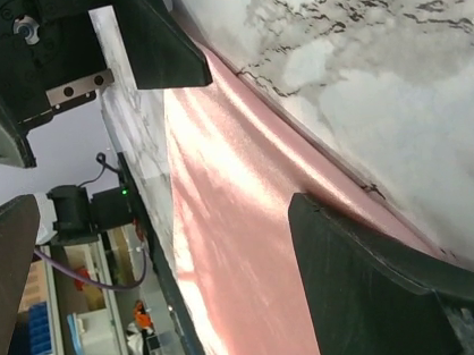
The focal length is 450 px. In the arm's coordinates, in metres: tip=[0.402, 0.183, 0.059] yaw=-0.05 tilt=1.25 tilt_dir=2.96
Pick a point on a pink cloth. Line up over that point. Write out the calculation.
Pink cloth: at (239, 161)
Where the gripper would land: (277, 172)
Gap right in the picture ≈ -0.027 m
Gap up in the picture ≈ -0.020 m, after correcting for the viewing angle (in raw pixels, the point is above the landing spot)
Picture right, in the arm's axes = (cos(yaw), sin(yaw)) = (cos(-0.05), sin(-0.05)) = (0.999, -0.050)
Picture up, in the arm's axes = (-sin(yaw), cos(yaw)) = (0.050, 0.999)
Move = gap right × picture right + gap up × picture up = -0.027 × (0.999, -0.050) + (-0.020) × (0.050, 0.999) = (-0.028, -0.019) m
Goal = tip + move = (0.402, 0.183) + (-0.028, -0.019) = (0.374, 0.164) m
Length of the move = √((-0.028)² + (-0.019)²) = 0.034 m
Lined up before moving (within 0.02 m)? 0.034 ≥ 0.02, so no
